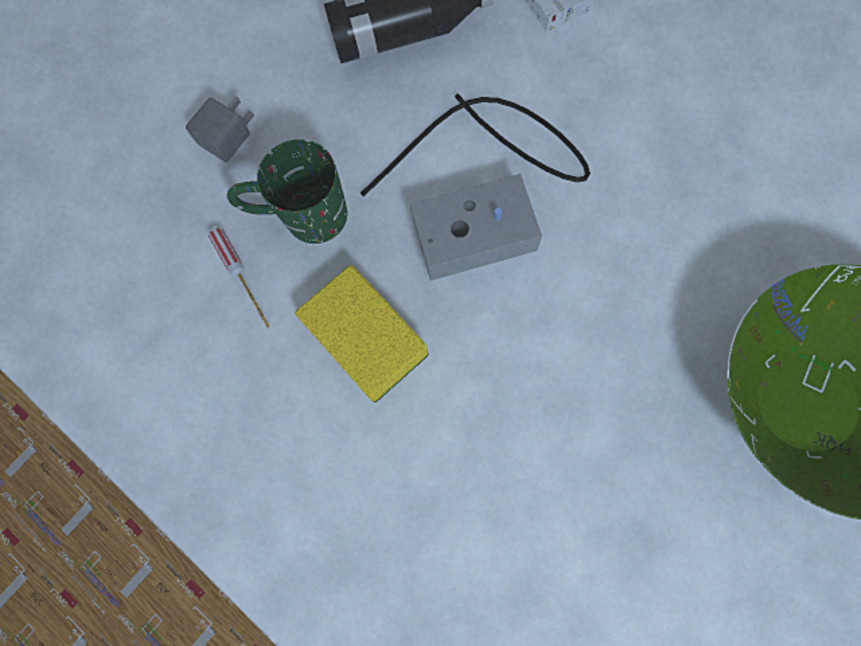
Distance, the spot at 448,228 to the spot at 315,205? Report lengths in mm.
roughly 147 millimeters

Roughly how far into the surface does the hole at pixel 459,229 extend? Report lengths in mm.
roughly 22 millimeters

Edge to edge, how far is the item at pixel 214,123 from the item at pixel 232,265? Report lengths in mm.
roughly 74 millimeters

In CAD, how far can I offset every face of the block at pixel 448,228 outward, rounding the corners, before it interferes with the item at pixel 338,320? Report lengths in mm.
roughly 50 millimeters

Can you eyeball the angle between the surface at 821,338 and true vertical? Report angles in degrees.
roughly 40 deg

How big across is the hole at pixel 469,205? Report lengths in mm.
roughly 12 millimeters

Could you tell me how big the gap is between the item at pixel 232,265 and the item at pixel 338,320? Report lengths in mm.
roughly 31 millimeters

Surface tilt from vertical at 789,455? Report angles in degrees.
roughly 40 deg

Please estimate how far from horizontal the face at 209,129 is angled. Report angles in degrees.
roughly 1 deg

